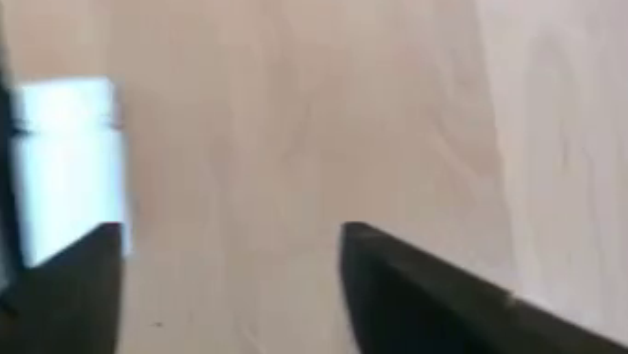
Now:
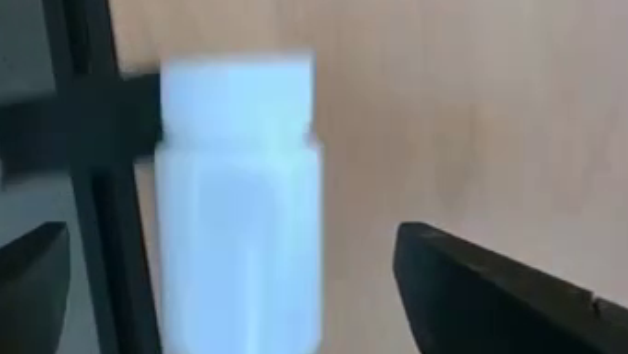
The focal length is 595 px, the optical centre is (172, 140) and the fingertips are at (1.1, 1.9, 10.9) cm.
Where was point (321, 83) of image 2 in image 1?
[122, 98]
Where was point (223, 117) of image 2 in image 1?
[62, 117]
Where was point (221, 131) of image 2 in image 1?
[62, 124]
